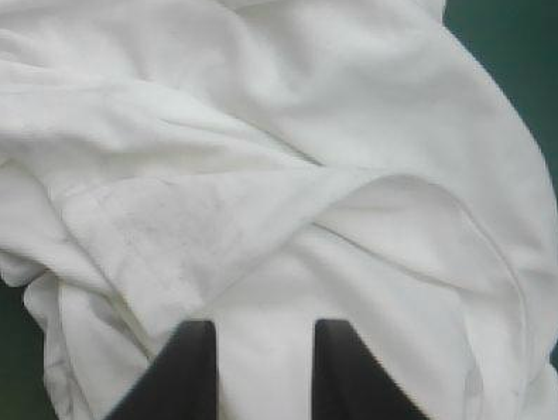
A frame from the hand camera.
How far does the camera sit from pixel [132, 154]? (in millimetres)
Roughly 274 mm.
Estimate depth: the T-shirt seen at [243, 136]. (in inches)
Roughly 11.3 in.
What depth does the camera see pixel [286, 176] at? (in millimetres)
Roughly 285 mm.
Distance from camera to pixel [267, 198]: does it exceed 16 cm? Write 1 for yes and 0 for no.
1
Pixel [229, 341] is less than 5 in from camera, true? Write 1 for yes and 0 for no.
0
